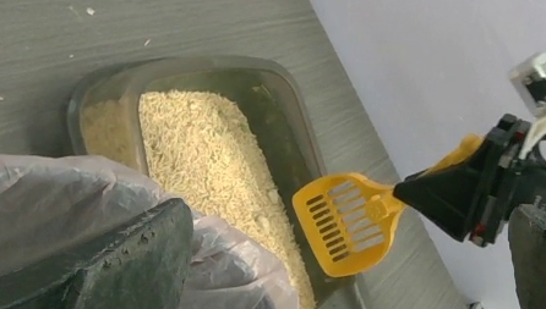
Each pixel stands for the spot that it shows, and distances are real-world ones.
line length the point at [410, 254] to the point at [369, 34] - 0.358 m
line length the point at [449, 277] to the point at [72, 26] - 0.656 m
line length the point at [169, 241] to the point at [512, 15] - 0.707 m
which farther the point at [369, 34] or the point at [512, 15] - the point at [369, 34]
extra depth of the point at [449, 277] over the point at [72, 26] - 0.283 m
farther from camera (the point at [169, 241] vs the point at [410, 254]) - the point at [410, 254]
